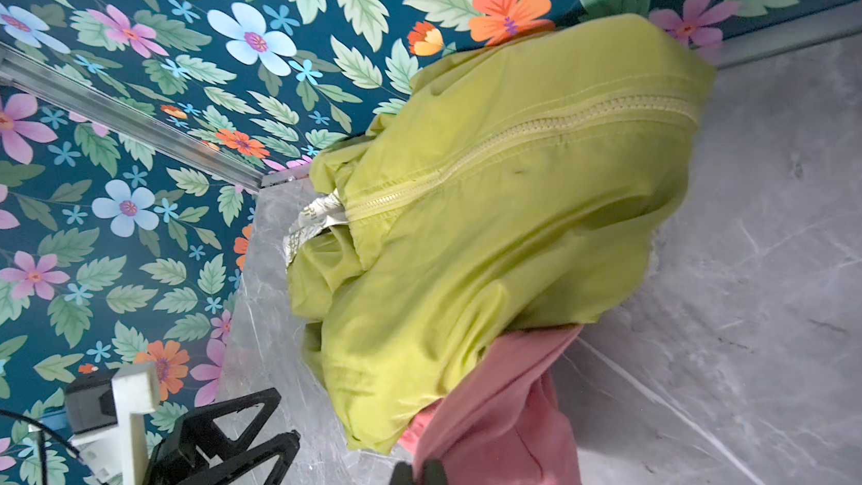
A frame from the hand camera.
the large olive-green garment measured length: 398 mm
